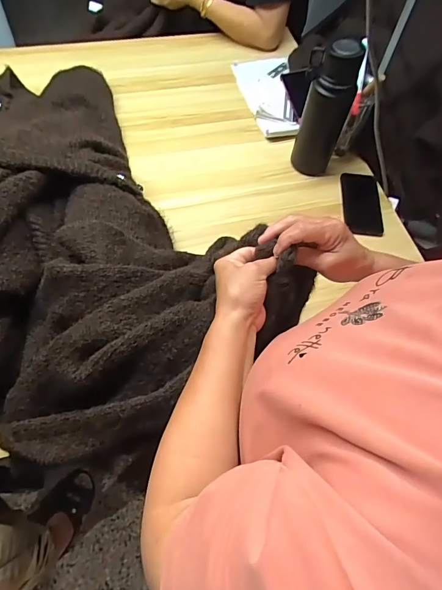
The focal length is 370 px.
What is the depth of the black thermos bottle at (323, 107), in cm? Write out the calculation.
Edges: (350, 38), (304, 175)
Actual size across the line of sight ≈ 28.4 cm
Size in the image = √((350 − 304)² + (175 − 38)²) = 145 px
Depth = focal length × actual size ÷ size in the image = 370 × 28.4 ÷ 145 = 72.5 cm
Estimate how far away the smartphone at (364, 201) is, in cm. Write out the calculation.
Edges: (358, 174), (365, 235)
Actual size across the line of sight ≈ 13.1 cm
Size in the image = √((365 − 358)² + (235 − 174)²) = 61 px
Depth = focal length × actual size ÷ size in the image = 370 × 13.1 ÷ 61 = 79.5 cm
